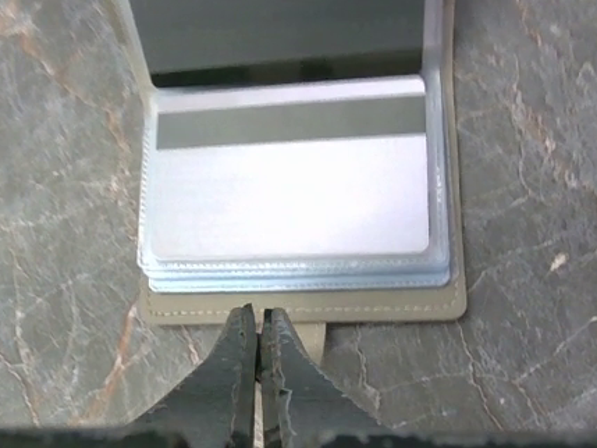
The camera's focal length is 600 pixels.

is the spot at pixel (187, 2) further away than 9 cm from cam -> Yep.
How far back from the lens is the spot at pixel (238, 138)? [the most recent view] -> Approximately 19.4 cm.
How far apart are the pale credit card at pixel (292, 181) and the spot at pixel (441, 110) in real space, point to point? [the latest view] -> Approximately 5.1 cm.
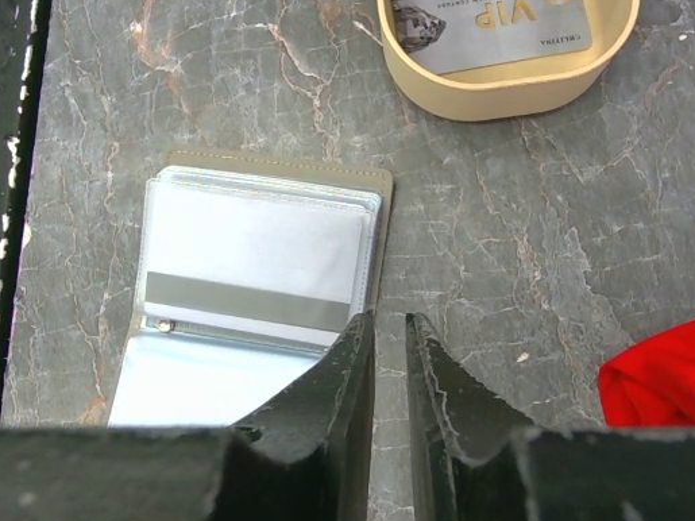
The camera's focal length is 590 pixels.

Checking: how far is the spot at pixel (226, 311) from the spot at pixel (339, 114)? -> Approximately 10.1 cm.
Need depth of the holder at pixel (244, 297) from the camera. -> Approximately 24.5 cm.
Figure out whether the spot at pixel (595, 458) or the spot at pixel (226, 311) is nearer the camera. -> The spot at pixel (595, 458).
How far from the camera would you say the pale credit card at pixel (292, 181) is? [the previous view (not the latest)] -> Approximately 18.9 cm.
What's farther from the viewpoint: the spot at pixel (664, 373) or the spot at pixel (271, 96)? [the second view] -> The spot at pixel (271, 96).
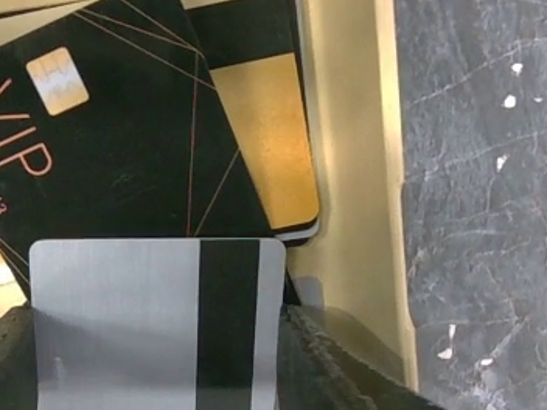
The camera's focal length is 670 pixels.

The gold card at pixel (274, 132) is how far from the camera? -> Approximately 14.3 cm.
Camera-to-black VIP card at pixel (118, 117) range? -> Approximately 13.0 cm.
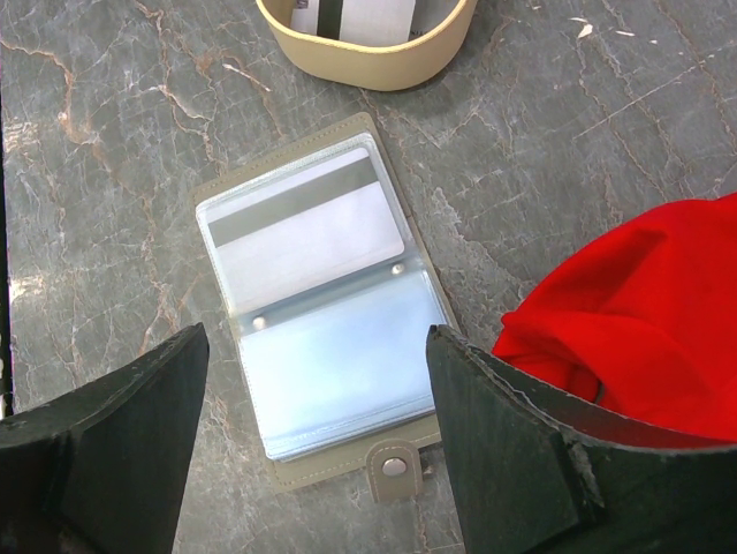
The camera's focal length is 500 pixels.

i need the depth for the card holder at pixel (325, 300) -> Approximately 23.3 cm.
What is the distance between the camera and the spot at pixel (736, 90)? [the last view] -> Approximately 23.8 cm.
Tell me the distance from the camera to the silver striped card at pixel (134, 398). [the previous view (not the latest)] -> Approximately 14.5 cm.
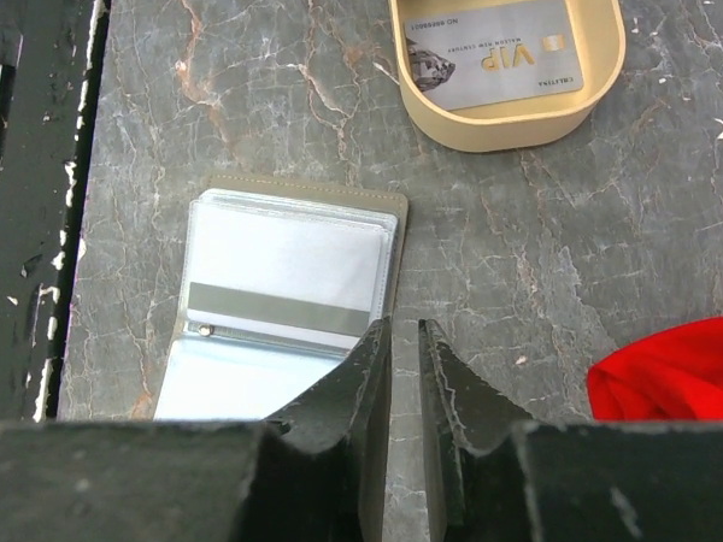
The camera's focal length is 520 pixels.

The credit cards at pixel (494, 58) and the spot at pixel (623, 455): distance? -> Approximately 26.7 cm.
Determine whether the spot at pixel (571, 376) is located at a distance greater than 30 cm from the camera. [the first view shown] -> Nope.
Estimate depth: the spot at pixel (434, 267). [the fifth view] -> Approximately 25.6 cm.
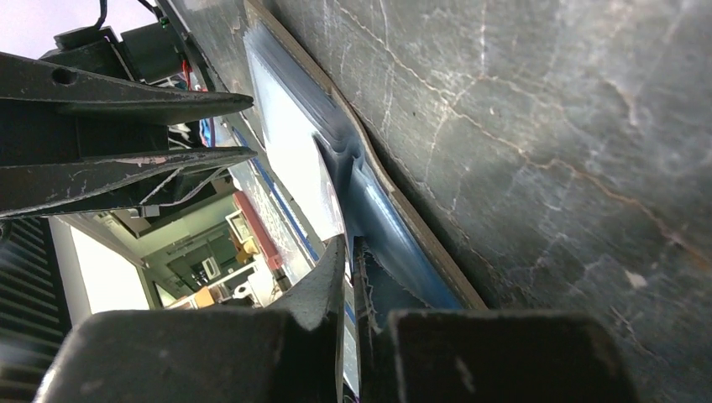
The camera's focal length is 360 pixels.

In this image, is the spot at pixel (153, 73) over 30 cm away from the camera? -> Yep.
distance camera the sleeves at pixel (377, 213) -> Approximately 12.2 cm.
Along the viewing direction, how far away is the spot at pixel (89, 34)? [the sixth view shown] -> Approximately 39.7 cm.
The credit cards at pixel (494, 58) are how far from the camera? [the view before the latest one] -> Approximately 26.3 cm.
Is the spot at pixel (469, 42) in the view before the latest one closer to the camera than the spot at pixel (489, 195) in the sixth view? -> Nope.
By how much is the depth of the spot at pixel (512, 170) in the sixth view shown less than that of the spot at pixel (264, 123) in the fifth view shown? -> 20.7 cm.
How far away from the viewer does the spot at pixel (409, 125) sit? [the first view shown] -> Approximately 18.6 cm.
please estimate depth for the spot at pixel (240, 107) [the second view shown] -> Approximately 27.2 cm.
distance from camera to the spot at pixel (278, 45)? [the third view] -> Approximately 14.0 cm.
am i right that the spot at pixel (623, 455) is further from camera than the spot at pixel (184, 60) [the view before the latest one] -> Nope.
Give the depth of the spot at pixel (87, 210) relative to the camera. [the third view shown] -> Approximately 13.3 cm.
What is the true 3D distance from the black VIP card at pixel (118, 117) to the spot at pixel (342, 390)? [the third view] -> Approximately 6.8 cm.
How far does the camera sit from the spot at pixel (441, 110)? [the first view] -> Approximately 19.0 cm.
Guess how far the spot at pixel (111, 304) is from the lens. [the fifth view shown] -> Approximately 27.1 cm.
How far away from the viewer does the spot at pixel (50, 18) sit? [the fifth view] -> Approximately 29.9 cm.
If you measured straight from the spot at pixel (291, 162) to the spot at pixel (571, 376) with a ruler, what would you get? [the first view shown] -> Approximately 10.5 cm.
